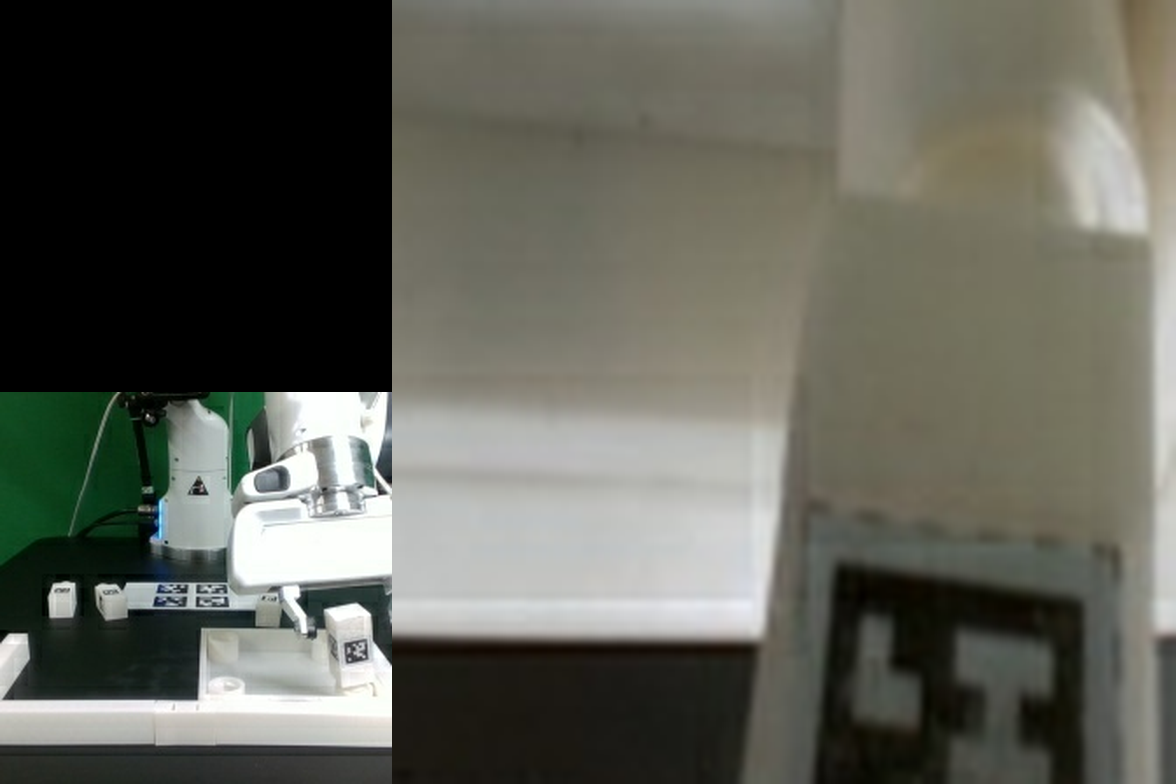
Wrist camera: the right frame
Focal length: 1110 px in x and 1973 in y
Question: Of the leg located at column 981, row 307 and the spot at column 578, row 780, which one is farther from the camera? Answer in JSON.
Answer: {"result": "spot at column 578, row 780"}

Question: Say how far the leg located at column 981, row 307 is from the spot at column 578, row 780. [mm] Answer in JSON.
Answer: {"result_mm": 166}

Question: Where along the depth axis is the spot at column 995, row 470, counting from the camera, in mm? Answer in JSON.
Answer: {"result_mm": 90}

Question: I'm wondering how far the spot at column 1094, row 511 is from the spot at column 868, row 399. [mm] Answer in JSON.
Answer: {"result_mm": 19}

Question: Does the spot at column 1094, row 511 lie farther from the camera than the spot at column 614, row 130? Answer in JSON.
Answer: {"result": false}

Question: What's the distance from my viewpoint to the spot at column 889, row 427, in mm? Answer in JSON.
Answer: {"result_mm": 92}

